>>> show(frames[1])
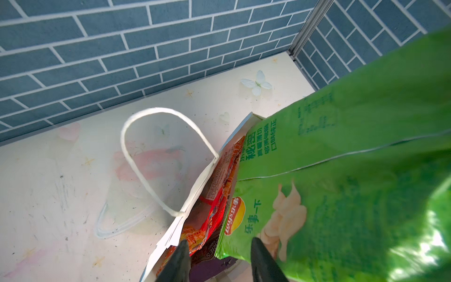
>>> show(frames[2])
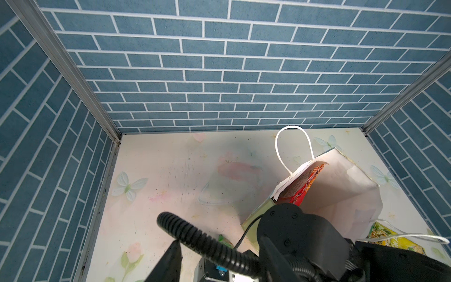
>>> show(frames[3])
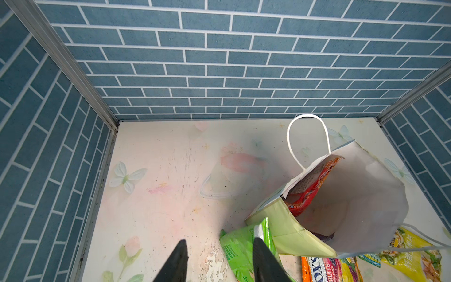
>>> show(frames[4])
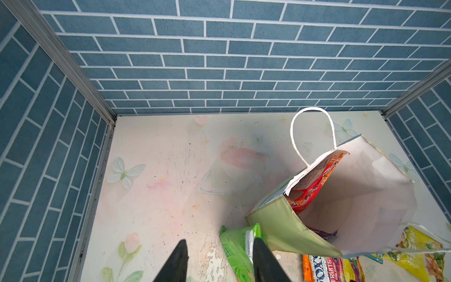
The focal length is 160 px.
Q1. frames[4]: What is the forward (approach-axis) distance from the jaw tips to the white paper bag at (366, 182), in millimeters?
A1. 207

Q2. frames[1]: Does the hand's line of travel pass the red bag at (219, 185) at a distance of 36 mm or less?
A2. nope

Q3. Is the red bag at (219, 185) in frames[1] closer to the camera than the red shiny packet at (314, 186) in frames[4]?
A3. yep

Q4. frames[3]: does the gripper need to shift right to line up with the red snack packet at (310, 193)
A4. yep

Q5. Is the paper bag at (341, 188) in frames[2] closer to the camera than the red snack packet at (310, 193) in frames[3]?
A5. nope

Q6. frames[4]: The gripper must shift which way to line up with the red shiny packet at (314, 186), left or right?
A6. right

